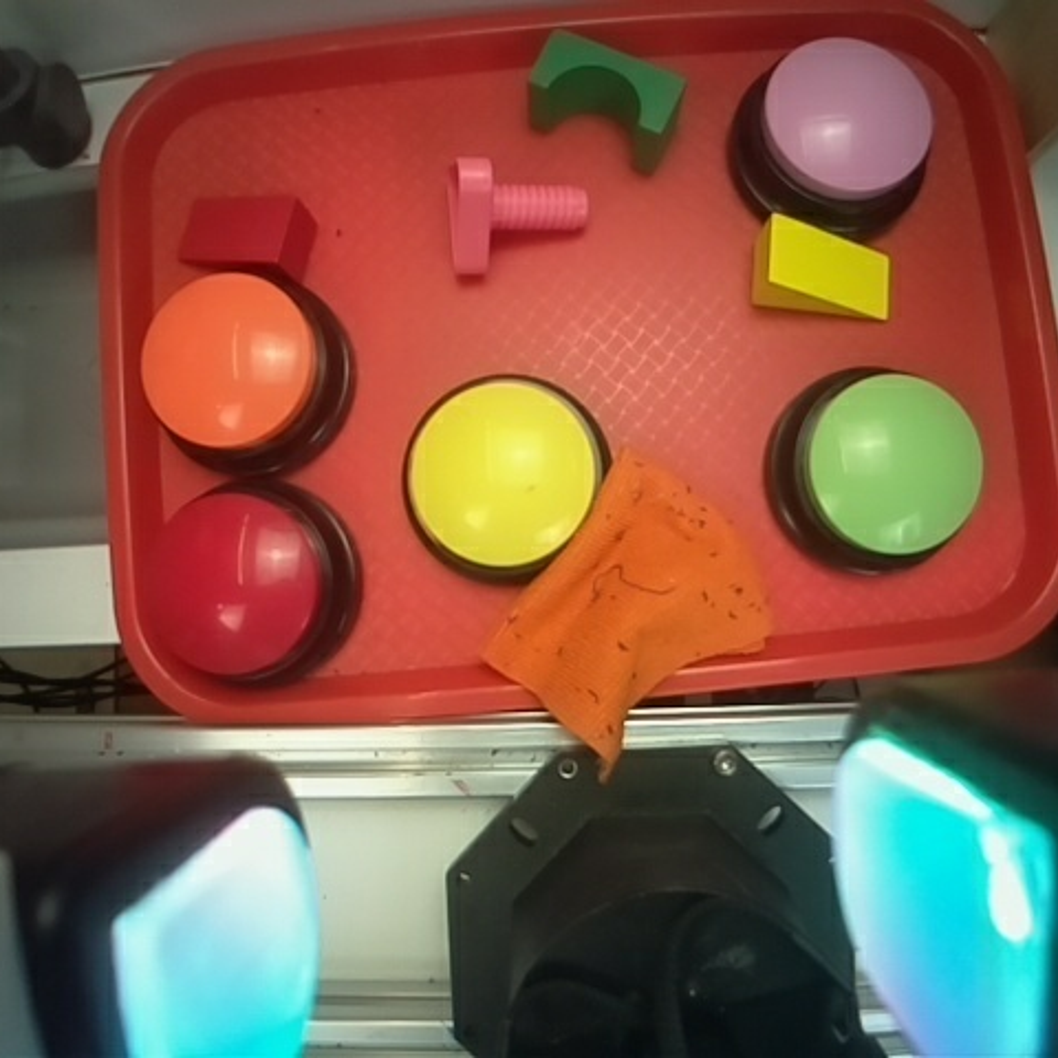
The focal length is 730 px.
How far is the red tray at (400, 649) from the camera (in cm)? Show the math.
Real size ≈ 39.6 cm
Edges: (106, 399), (1049, 311)
Size in the image = √((1049 - 106)² + (399 - 311)²) = 947 px
Depth = focal length × real size / size in the image = 730 × 39.6 / 947 = 30.5 cm
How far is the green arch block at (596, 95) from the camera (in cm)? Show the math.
Real size ≈ 6.1 cm
Edges: (535, 69), (672, 128)
Size in the image = √((672 - 535)² + (128 - 69)²) = 149 px
Depth = focal length × real size / size in the image = 730 × 6.1 / 149 = 29.9 cm
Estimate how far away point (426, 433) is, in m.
0.27
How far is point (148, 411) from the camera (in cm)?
29.7
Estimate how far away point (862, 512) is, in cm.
27.5
